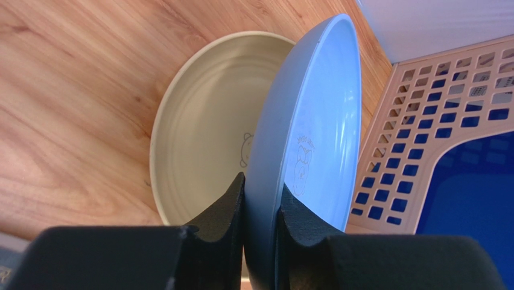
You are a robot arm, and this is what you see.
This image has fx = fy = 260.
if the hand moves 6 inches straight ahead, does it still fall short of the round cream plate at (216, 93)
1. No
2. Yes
1.
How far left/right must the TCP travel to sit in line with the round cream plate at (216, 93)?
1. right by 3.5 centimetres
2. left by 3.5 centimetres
2.
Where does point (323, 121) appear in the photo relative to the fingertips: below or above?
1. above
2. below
1.
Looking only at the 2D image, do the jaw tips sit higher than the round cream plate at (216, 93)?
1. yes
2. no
2.
